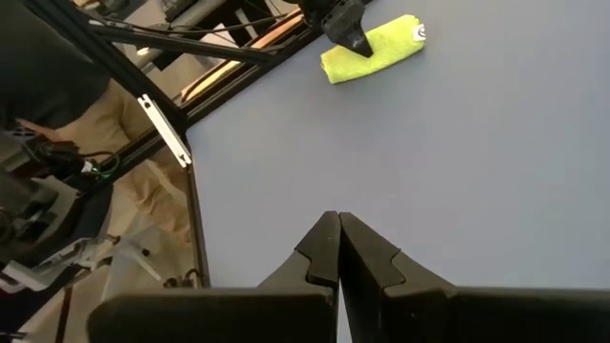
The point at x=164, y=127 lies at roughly 56.3 centimetres from the camera.
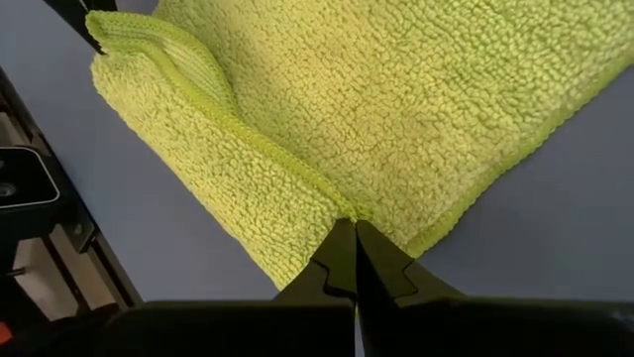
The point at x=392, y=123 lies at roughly 11.5 centimetres from the camera.
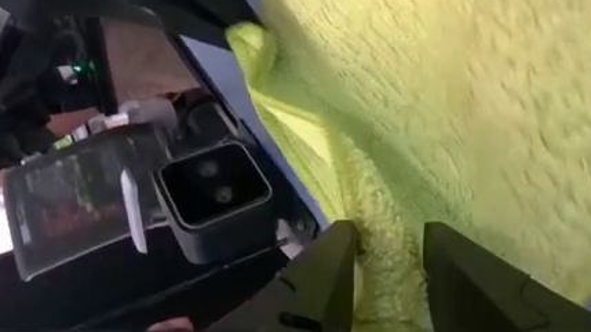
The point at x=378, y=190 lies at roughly 11.4 centimetres from the camera.
